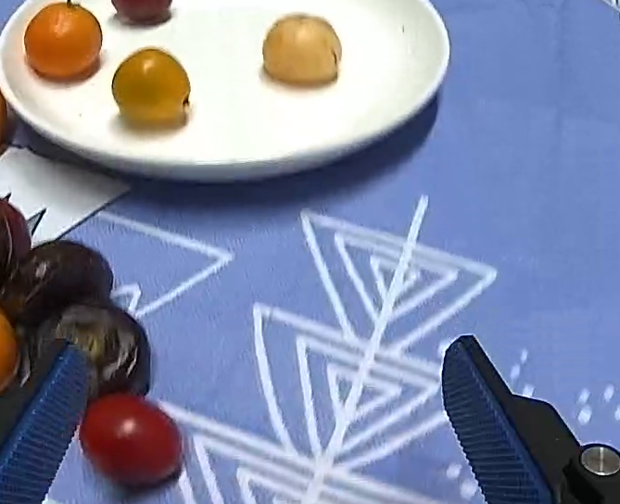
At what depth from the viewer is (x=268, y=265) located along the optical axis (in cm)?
22.9

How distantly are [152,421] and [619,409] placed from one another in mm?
167

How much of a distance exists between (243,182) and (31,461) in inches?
7.36

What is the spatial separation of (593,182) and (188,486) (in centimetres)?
23.7

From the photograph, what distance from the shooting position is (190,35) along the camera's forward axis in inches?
13.03

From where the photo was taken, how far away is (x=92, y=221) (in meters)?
0.237

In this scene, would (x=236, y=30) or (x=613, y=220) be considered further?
(x=236, y=30)

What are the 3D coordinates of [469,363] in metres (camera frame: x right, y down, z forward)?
(0.031, 0.022, 0.108)

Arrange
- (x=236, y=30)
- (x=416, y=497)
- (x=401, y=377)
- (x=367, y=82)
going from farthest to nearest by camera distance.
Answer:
(x=236, y=30) → (x=367, y=82) → (x=401, y=377) → (x=416, y=497)

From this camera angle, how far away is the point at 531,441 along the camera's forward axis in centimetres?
8.5

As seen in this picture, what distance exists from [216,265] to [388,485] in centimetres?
10.9

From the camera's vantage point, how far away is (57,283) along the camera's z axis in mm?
175

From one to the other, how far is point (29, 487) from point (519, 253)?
0.697ft

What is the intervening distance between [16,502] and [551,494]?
8.2 cm

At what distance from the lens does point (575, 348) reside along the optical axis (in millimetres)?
208

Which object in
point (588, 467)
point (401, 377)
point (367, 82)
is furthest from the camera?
point (367, 82)

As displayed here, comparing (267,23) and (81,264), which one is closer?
(81,264)

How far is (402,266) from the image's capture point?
0.232m

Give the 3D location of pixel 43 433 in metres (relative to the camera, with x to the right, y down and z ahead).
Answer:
(-0.047, 0.034, 0.092)

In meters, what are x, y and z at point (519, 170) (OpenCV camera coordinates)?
(0.106, -0.039, 0.273)

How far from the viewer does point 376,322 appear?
214mm

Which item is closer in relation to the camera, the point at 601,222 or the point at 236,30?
the point at 601,222

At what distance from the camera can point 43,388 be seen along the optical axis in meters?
0.095
